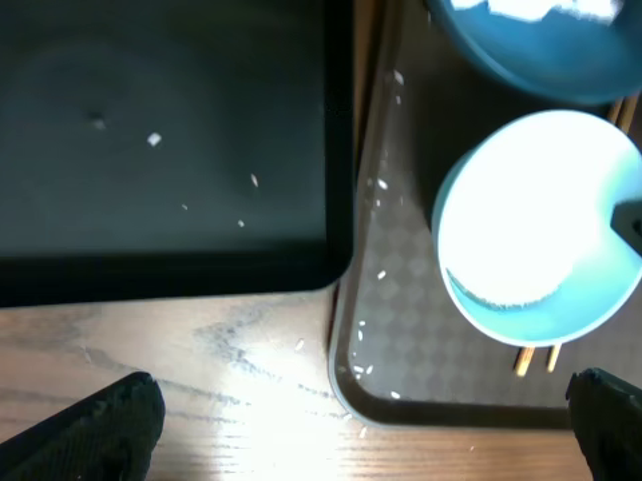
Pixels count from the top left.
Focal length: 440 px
Operator: From the tips of the fingers, how far is it to the shallow black rectangular tray at x=83, y=215, in mm?
Robot: 216
Operator: How far apart are the fingertips and the light-blue bowl at x=553, y=321, in mm?
Robot: 193
